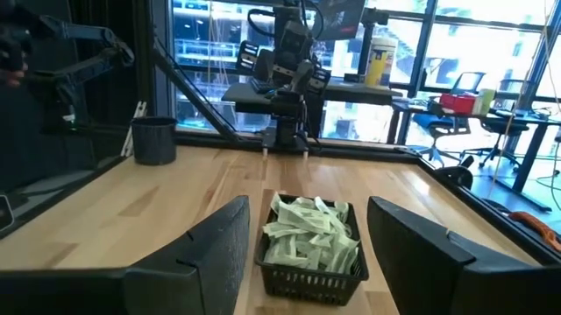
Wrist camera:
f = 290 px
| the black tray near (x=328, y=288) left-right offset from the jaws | Right 1.3 in. |
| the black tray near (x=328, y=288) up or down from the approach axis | Down. |
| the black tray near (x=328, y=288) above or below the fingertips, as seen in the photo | Below. |
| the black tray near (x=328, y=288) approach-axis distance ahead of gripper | 5.0 in. |
